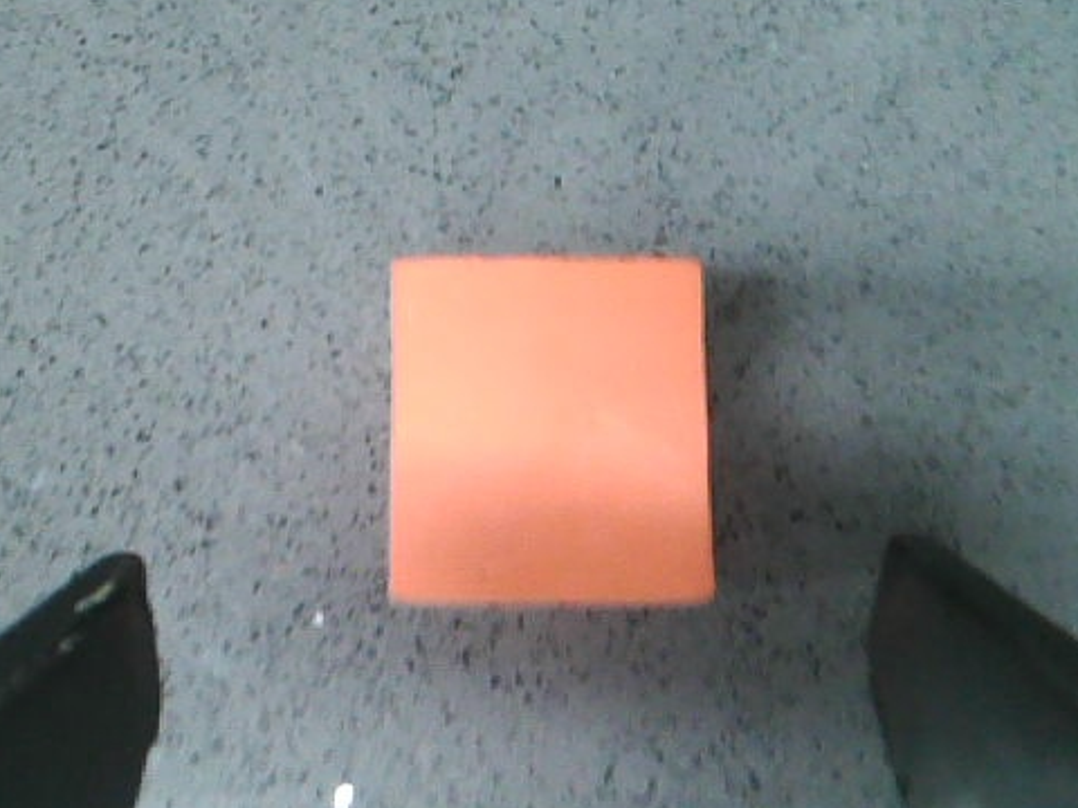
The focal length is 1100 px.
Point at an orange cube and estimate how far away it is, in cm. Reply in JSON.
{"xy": [551, 391], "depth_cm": 20.6}
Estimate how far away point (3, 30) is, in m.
0.29
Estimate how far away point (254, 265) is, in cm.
27.4
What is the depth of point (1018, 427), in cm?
27.1
